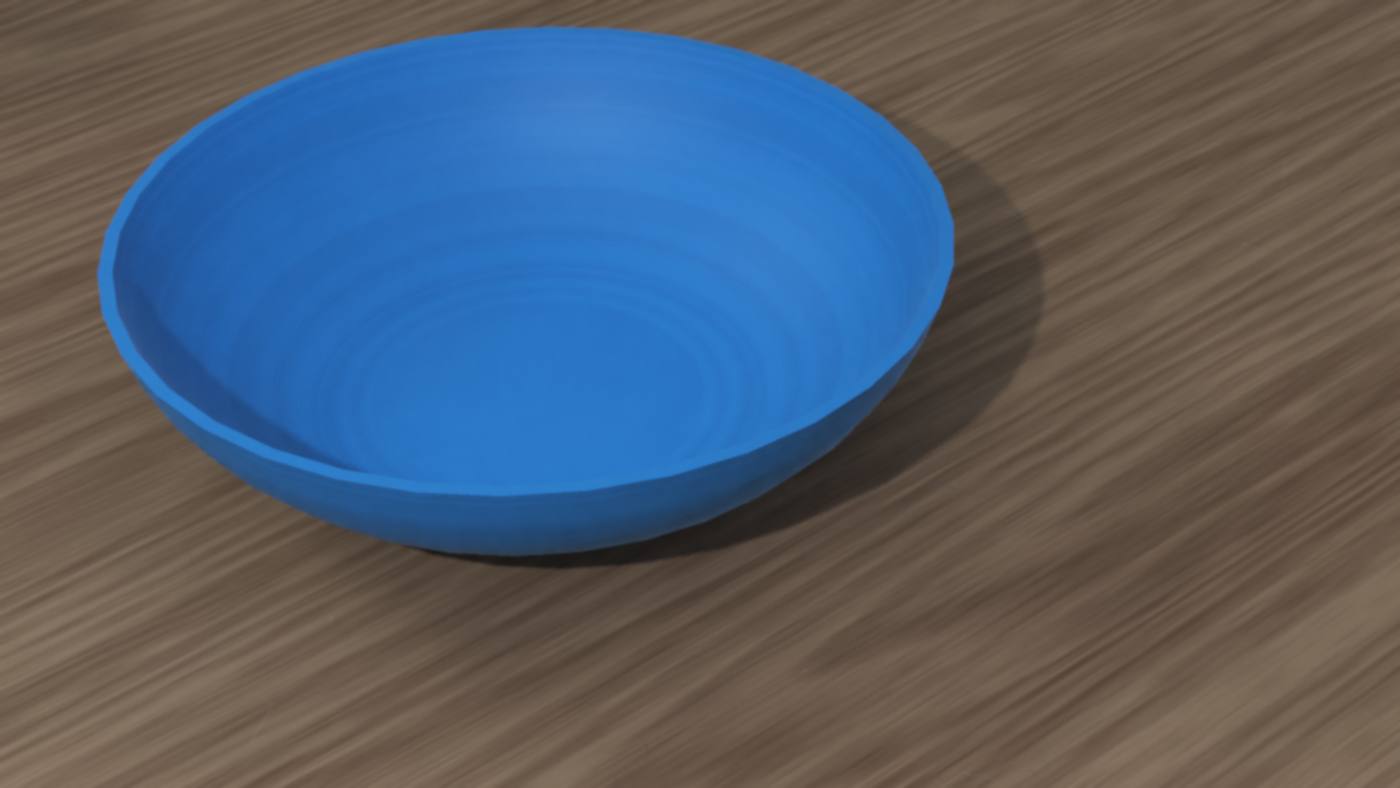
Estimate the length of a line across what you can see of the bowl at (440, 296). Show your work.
Real size ~ 17.4 cm
Edge pixels: (104, 317), (953, 264)
Size in pixels = sqrt((953 - 104)**2 + (317 - 264)**2) = 851 px
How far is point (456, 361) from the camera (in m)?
0.544
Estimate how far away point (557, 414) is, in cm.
52.7
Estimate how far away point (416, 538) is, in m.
0.454
